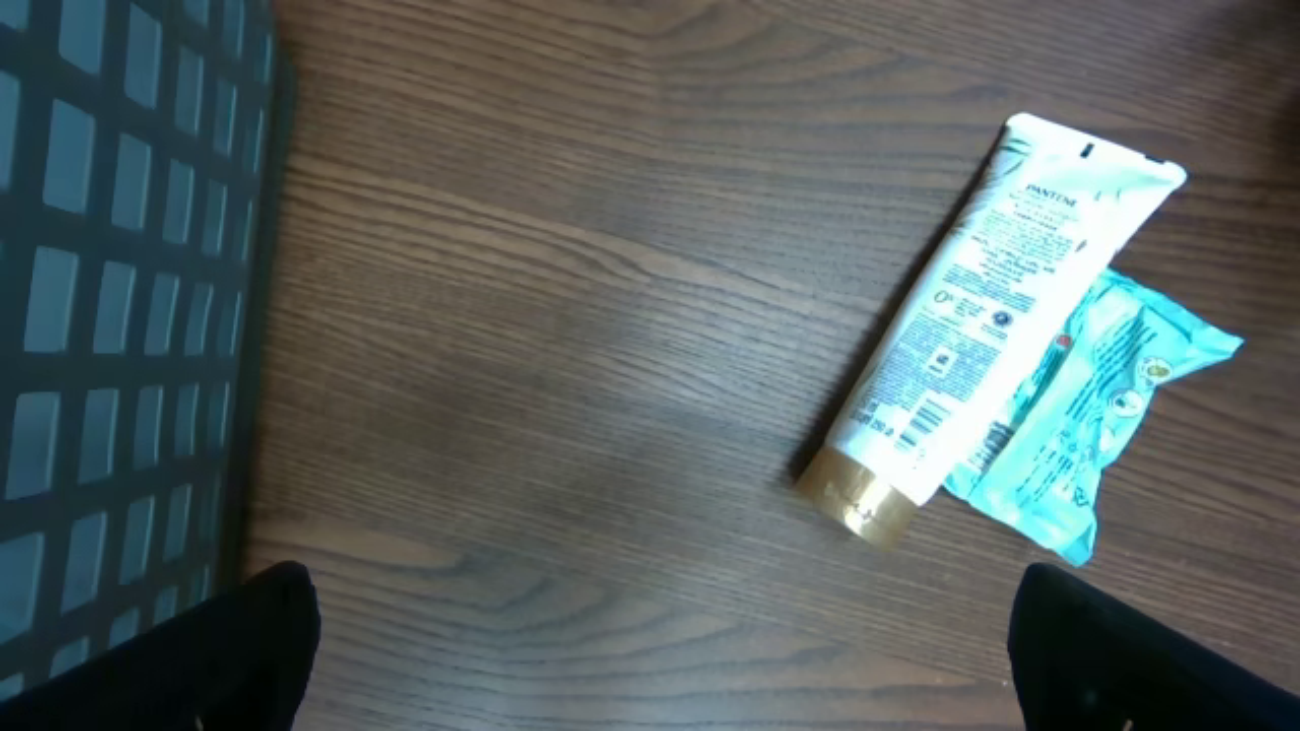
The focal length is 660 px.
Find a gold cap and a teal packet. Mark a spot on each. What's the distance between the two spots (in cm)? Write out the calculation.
Gold cap: at (862, 496), depth ~ 27.1 cm
Teal packet: at (1087, 417), depth ~ 28.2 cm
Gap across the image ~ 10.6 cm
Depth gap = 28.2 - 27.1 = 1.1 cm
Distance = sqrt(gap across the image**2 + depth gap**2) = sqrt(10.6**2 + 1.1**2) = 10.7 cm
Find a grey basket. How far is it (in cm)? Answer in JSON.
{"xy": [122, 305], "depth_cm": 19.2}
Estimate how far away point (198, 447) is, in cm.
24.6
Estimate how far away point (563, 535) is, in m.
0.310
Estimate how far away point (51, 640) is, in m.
0.176
